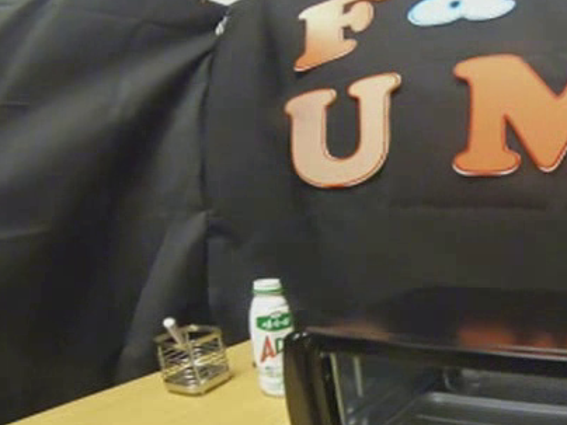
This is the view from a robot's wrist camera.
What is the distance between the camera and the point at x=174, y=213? ~1290 mm
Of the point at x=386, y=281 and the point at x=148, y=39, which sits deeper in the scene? the point at x=148, y=39
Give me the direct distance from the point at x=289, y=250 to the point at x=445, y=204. ~417 mm
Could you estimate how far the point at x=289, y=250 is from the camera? ~1103 mm
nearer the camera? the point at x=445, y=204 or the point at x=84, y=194 the point at x=445, y=204
